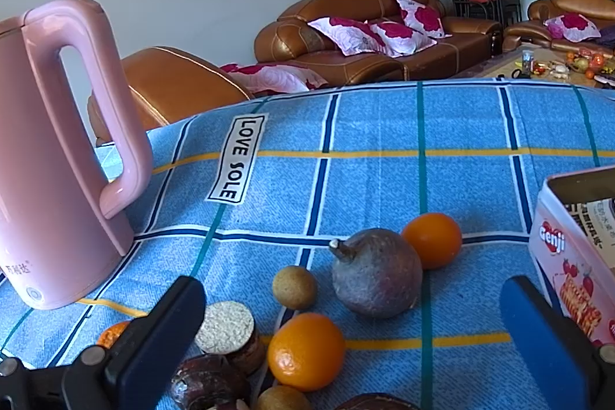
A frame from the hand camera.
Since the large purple fruit seen at (376, 268) won't move, the tall pink kettle must go to the right in the image to meet it.
Horizontal move in the image needed to bring the tall pink kettle to the smaller orange seen at (434, 235): right.
Looking at the image, the large purple fruit seen at (376, 268) is positioned relative to the tall pink kettle in this vertical direction: down.
